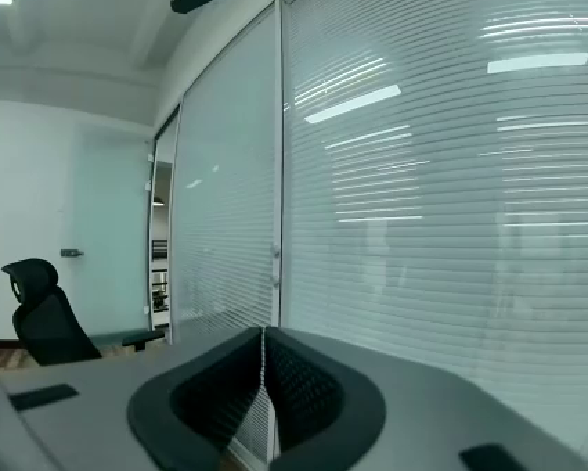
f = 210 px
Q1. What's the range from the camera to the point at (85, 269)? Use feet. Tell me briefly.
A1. 4.7 ft or so.

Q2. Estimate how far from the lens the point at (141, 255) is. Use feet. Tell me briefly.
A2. About 6.1 ft from the camera.

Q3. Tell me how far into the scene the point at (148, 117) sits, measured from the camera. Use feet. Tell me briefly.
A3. About 6.0 ft from the camera.

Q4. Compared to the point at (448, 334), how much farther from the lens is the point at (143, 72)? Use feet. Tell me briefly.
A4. Roughly 4.5 ft farther from the camera.

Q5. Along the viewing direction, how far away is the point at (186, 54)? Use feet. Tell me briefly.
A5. 4.5 ft, roughly.

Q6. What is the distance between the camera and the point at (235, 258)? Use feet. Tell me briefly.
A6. Estimated at 2.6 ft.

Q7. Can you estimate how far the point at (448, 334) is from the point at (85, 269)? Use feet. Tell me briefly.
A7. Somewhere around 8.4 ft.

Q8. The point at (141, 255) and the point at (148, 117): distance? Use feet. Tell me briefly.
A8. About 5.2 ft, straight-line.

